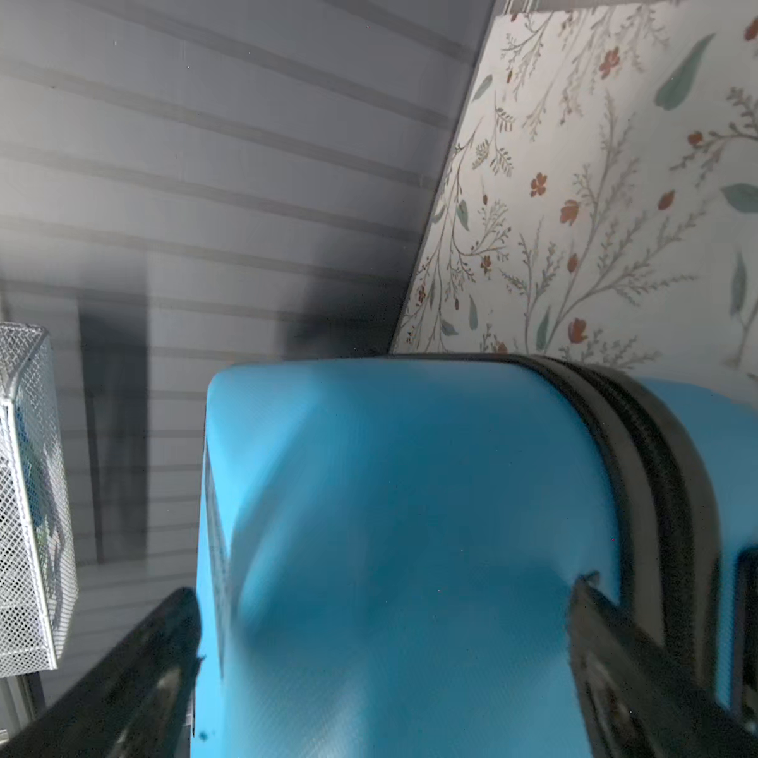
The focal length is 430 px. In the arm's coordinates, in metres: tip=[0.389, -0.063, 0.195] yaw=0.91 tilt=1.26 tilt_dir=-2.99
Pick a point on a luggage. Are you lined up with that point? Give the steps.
Luggage: at (637, 506)
Going straight down, the gripper lands at: (381, 613)
Error right in the picture ≈ 0.015 m
Error up in the picture ≈ 0.020 m
Picture right, in the arm's axes = (cos(yaw), sin(yaw)) = (cos(0.91), sin(0.91)) = (0.614, 0.790)
Picture up, in the arm's axes = (-sin(yaw), cos(yaw)) = (-0.790, 0.614)
Move = error right × picture right + error up × picture up = 0.015 × (0.614, 0.790) + 0.020 × (-0.790, 0.614) = (-0.007, 0.024) m
New position = tip + move = (0.389, -0.063) + (-0.007, 0.024) = (0.382, -0.039) m
Distance to move = √((-0.007)² + 0.024²) = 0.025 m
Lined up (within 0.02 m)? 0.025 ≥ 0.02, so no
